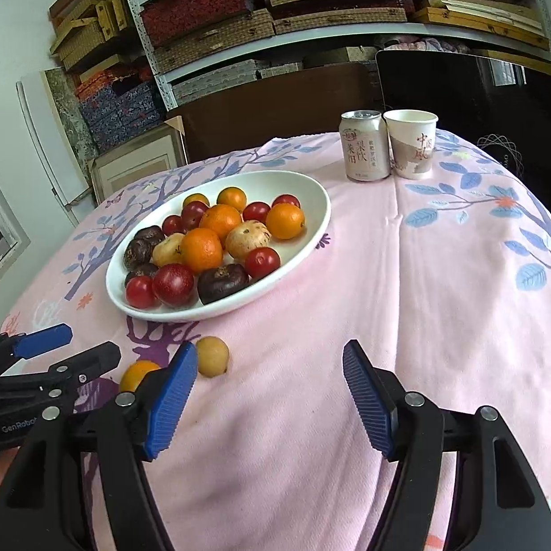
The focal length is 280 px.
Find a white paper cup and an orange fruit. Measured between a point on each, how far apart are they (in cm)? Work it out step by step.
White paper cup: at (412, 128), depth: about 26.0 cm
Orange fruit: at (285, 219), depth: about 25.2 cm
Offset in the image plane: about 19.4 cm
Depth offset = 26.0 - 25.2 = 0.8 cm
Distance = sqrt(offset in the image plane^2 + depth offset^2) = sqrt(19.4^2 + 0.8^2) = 19.4 cm
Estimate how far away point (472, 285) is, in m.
0.170
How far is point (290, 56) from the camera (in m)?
0.914
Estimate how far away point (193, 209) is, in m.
0.305
